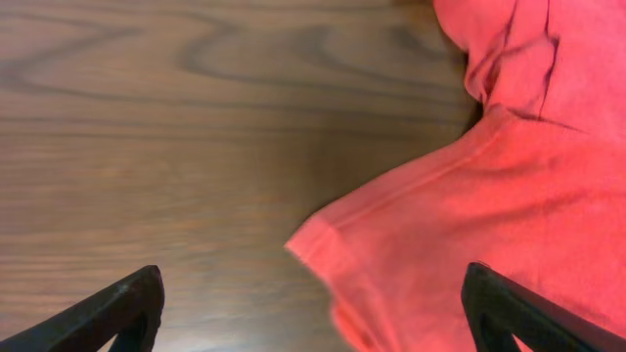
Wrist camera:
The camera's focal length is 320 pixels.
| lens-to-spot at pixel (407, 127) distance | 23.4 cm |
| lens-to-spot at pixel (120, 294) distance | 7.9 cm |
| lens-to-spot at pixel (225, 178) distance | 22.3 cm |
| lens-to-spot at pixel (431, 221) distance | 20.7 cm |
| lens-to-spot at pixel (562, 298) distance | 19.0 cm |
